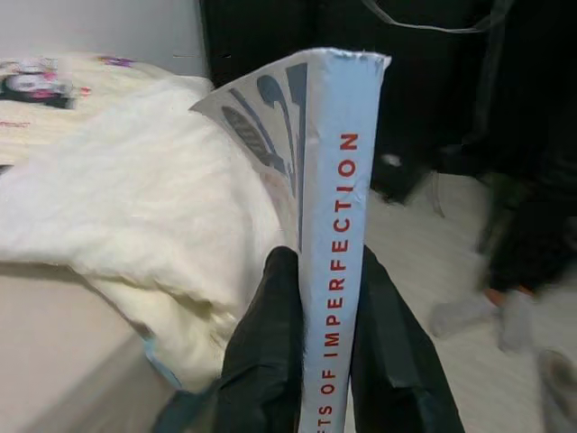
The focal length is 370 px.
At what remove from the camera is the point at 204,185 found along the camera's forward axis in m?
0.64

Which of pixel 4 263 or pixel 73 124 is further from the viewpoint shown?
pixel 73 124

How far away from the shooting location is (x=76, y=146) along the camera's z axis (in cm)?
64.6

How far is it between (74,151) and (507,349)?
111.1 cm

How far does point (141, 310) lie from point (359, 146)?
1.516 ft

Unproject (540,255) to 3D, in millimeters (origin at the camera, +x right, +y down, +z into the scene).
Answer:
(612, 99, 882)

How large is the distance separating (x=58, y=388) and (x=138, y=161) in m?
0.38

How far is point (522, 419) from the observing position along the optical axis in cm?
84.6

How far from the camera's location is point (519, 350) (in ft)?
3.10

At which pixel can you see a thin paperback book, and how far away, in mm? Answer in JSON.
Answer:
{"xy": [335, 226], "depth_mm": 66}

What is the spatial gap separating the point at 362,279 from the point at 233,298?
1.354 feet

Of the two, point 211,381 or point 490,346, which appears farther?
point 490,346

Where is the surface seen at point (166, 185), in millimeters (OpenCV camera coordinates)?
(-213, -51, 625)

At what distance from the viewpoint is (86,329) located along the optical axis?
1.500 feet

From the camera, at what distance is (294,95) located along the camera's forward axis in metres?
0.07

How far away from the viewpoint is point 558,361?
3.046 ft

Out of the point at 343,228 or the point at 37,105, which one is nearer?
the point at 343,228

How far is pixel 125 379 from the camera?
1.497 ft
